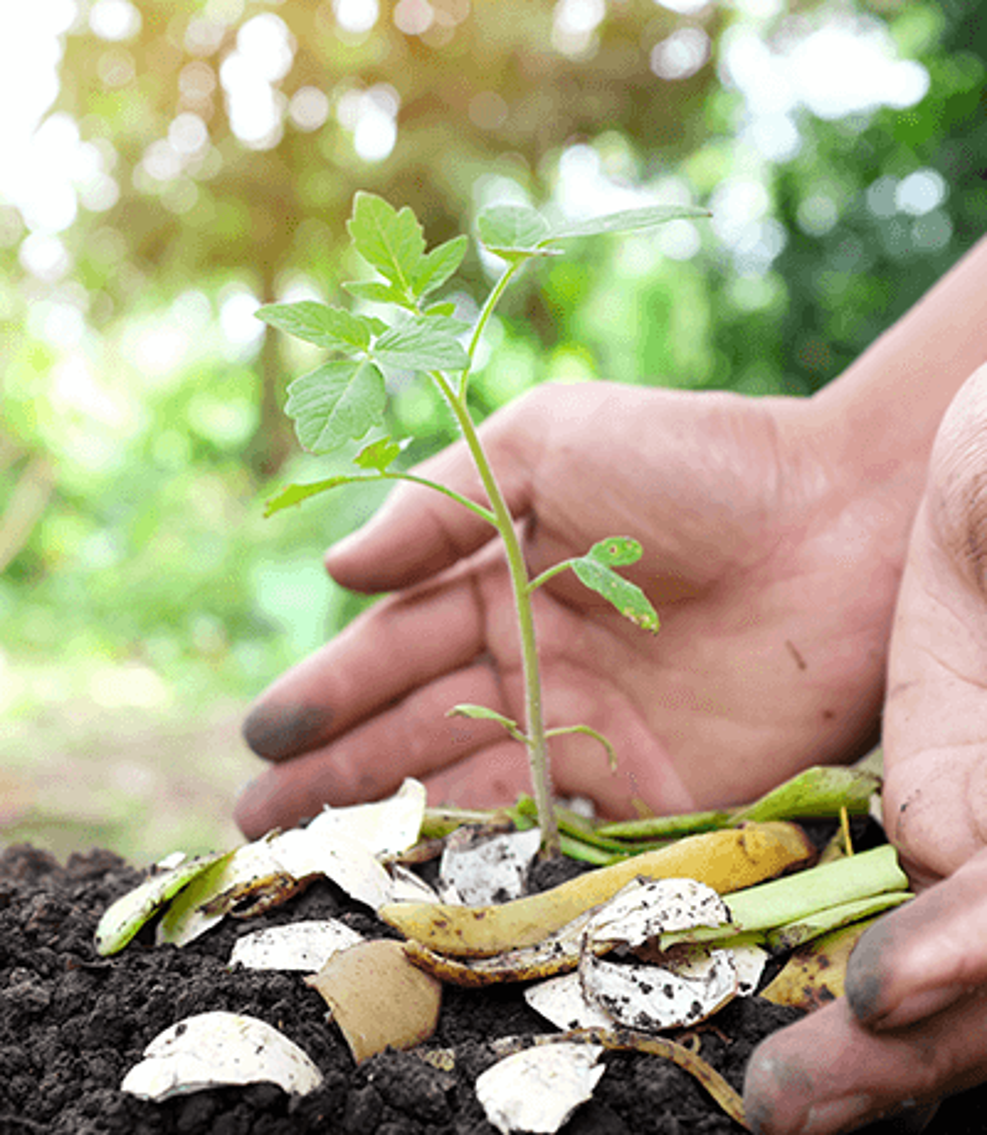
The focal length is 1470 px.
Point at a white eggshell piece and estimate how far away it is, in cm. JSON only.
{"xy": [220, 1059], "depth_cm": 29.9}
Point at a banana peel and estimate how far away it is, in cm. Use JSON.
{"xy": [600, 887], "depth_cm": 35.9}
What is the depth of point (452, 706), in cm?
50.7
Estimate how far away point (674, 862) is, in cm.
36.5
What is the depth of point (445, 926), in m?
0.345
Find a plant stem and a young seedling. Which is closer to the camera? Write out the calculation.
Plant stem: at (521, 610), depth ~ 37.2 cm
Young seedling: at (447, 366), depth ~ 31.2 cm
Depths: 31.2 < 37.2
Closer: young seedling
